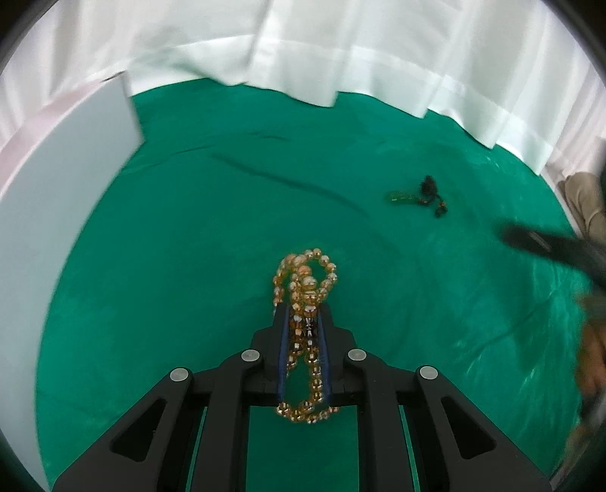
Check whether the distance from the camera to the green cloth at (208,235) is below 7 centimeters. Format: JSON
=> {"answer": false}
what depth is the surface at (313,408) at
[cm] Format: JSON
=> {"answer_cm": 9.7}
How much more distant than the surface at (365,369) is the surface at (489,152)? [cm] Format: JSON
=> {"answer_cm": 24.3}
